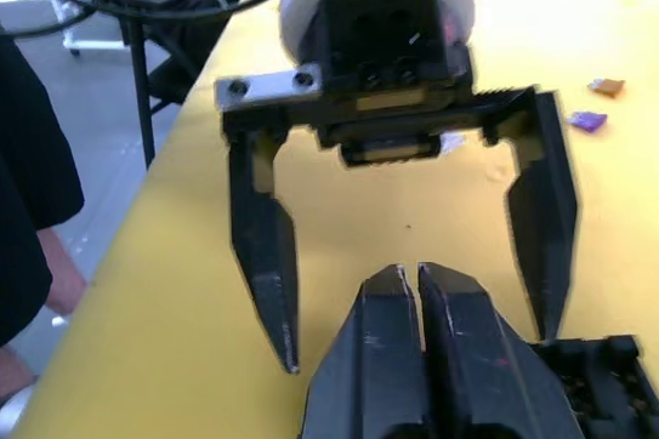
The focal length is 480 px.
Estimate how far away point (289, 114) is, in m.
0.141
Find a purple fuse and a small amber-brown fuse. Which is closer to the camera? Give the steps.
Purple fuse: at (590, 121), depth ≈ 27.1 cm
Small amber-brown fuse: at (608, 87), depth ≈ 30.5 cm
Compare the depths: 27.1 < 30.5
Closer to the camera: purple fuse
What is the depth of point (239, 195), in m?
0.131
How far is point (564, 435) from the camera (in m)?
0.060
